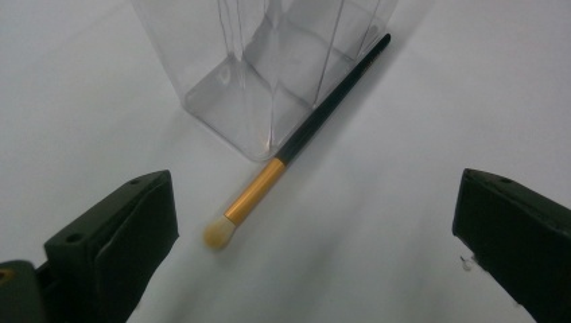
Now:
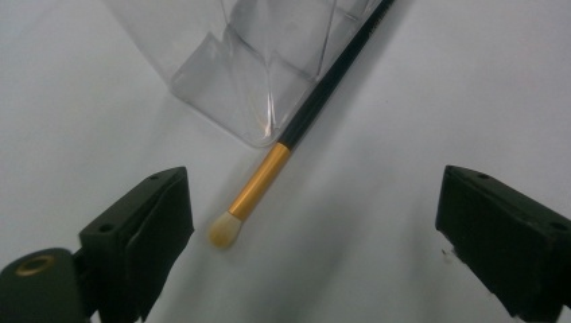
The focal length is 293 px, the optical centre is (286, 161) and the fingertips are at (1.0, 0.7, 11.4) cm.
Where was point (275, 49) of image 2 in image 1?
[279, 79]
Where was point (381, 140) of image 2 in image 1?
[368, 164]
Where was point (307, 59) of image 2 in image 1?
[306, 90]
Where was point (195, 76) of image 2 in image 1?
[207, 94]
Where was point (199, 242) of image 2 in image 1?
[193, 242]
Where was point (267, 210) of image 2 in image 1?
[260, 218]
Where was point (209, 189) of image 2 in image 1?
[207, 195]
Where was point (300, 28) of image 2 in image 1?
[302, 64]
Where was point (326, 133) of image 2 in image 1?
[319, 154]
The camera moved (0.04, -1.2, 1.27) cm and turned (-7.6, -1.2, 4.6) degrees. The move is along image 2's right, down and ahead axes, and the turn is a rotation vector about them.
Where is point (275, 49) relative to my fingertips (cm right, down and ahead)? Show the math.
In image 1: (279, 79)
Lens distortion: small
With the camera's turn undone = (279, 79) rotated by (7.6, 1.2, -4.6) degrees = (276, 36)
Parallax in y = 36 - 49 = -13 px
Pixels from centre = 36 - 161 = -125 px
Depth = (focal length * move down - pixels from centre * move ahead) / parallax = (293 * (-1.2) - (-125) * 1.27) / (-13) = (-351.6 - (-158.75)) / (-13) = -192.85 / (-13) = 14.8 cm
Right of the camera = (x - centre x) * depth / focal length = (275 - 286) * 14.8 / 293 = -0.6 cm
Down from the camera = (y - centre y) * depth / focal length = (49 - 161) * 14.8 / 293 = -5.7 cm
Offset = (right, down, depth) - fingertips = (-0.6, -5.7, 14.8) - (1.0, 0.7, 11.4) = (-1.6, -6.4, 3.4) cm
Between the fingers? no
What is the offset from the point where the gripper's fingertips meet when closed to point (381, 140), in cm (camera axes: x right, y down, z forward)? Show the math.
In image 1: (368, 164)
Lens distortion: small
With the camera's turn undone = (368, 164) rotated by (7.6, 1.2, -4.6) degrees = (374, 118)
Parallax in y = 118 - 140 = -22 px
Pixels from centre = 118 - 161 = -43 px
Depth = (focal length * move down - pixels from centre * move ahead) / parallax = (293 * (-1.2) - (-43) * 1.27) / (-22) = (-351.6 - (-54.61)) / (-22) = -296.99 / (-22) = 13.5 cm
Right of the camera = (x - centre x) * depth / focal length = (381 - 286) * 13.5 / 293 = 4.4 cm
Down from the camera = (y - centre y) * depth / focal length = (140 - 161) * 13.5 / 293 = -1.0 cm
Offset = (right, down, depth) - fingertips = (4.4, -1.0, 13.5) - (1.0, 0.7, 11.4) = (3.4, -1.7, 2.1) cm
Between the fingers? no
